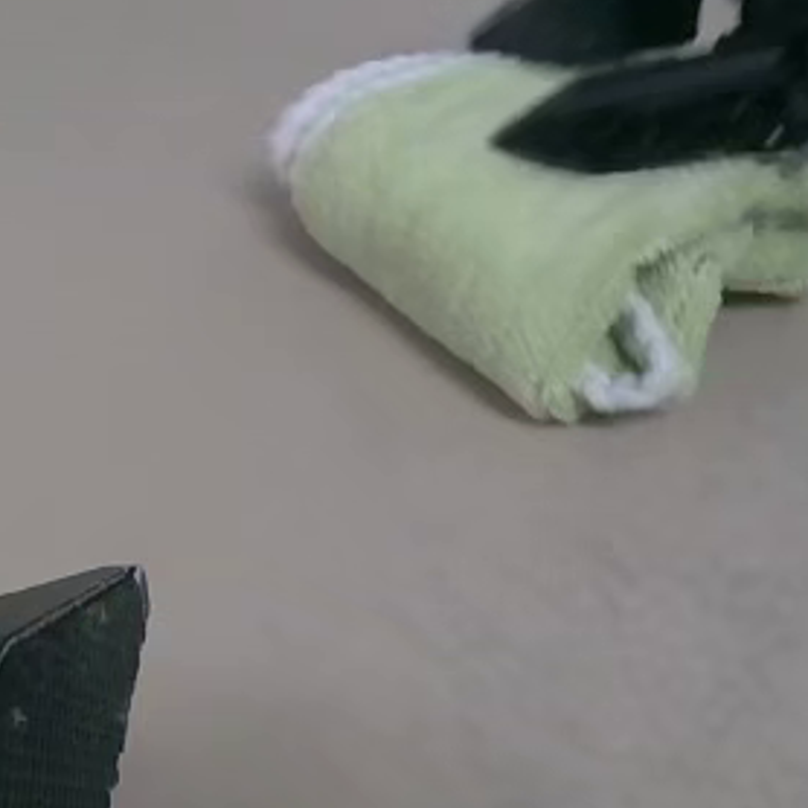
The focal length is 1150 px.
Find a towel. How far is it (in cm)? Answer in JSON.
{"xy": [574, 286], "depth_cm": 25.8}
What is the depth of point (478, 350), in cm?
27.0
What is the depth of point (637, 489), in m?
0.262
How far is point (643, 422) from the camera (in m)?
0.281
